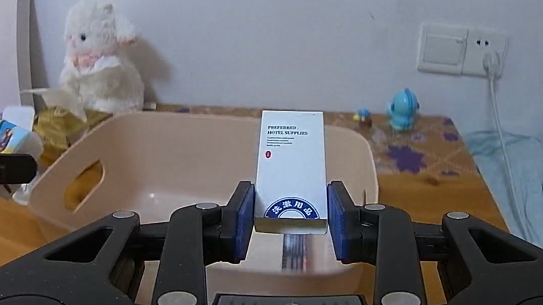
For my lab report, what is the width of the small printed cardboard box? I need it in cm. 2.7
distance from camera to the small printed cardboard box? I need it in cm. 14.7
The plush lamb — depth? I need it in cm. 57.4
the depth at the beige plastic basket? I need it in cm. 44.7
